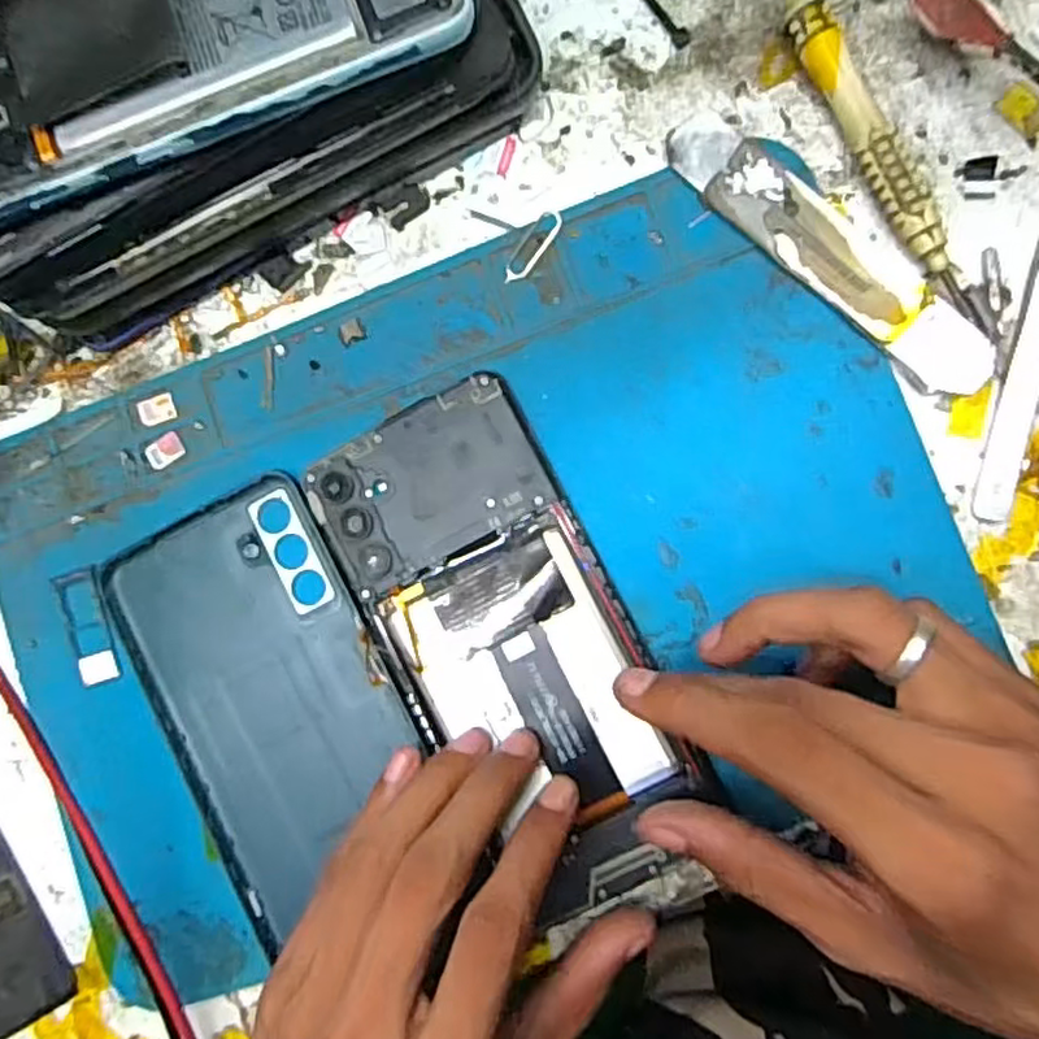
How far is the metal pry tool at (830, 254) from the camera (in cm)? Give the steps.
Edge pixels: (686, 121), (982, 389)
Physical size across the view ≈ 11.9 cm
Size in the image = √((982 - 686)² + (389 - 121)²) = 399 px
Focal length ≈ 820 px
Distance from the camera = focal length · physical size / size in the image = 820 · 11.9 / 399 = 24.5 cm
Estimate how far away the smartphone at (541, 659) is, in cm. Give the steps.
Edge pixels: (390, 416), (655, 910)
Physical size across the view ≈ 17.2 cm
Size in the image = √((655 - 390)² + (910 - 416)²) = 561 px
Distance from the camera = focal length · physical size / size in the image = 820 · 17.2 / 561 = 25.1 cm
